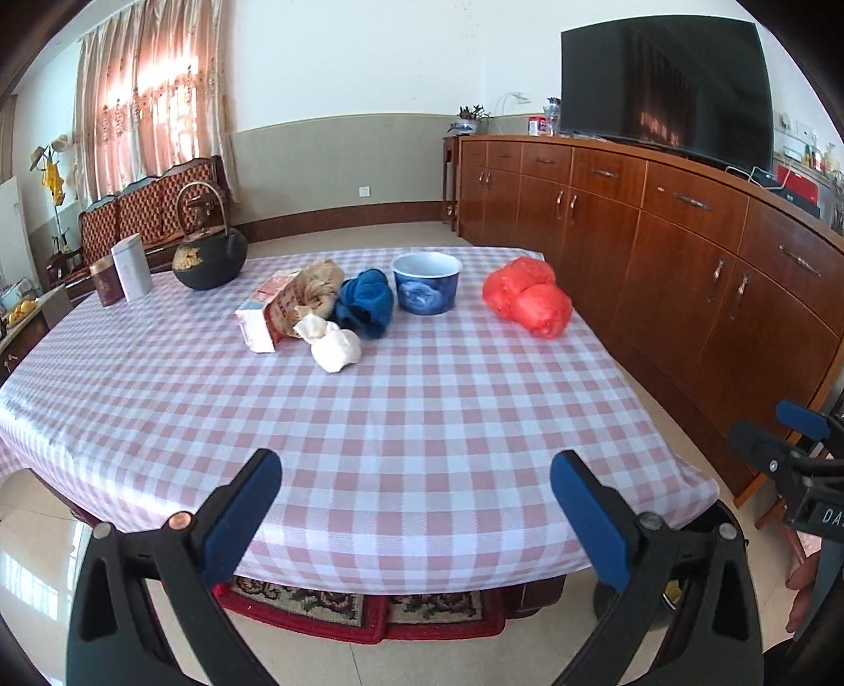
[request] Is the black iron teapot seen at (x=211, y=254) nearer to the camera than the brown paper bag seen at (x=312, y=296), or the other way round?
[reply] The closer one is the brown paper bag.
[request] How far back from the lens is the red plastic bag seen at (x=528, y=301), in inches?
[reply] I'd say 12 in.
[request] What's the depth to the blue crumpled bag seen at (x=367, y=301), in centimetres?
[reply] About 33 cm.
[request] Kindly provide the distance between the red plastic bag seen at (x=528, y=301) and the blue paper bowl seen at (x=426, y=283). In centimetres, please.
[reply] About 11 cm.
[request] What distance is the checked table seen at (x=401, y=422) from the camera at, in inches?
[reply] It's roughly 9 in from the lens.
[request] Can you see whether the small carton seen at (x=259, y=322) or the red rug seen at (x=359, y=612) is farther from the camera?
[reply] The more distant is the red rug.
